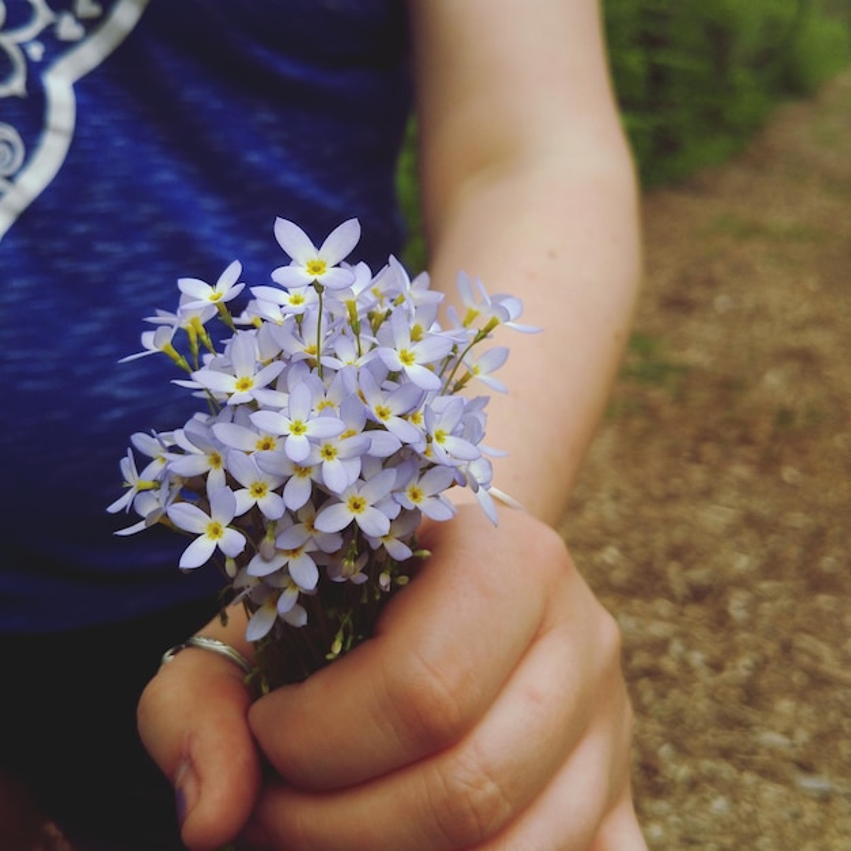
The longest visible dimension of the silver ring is 1.9 cm.
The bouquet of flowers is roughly 7.9 cm across.
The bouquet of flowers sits 25.7 cm from the camera.
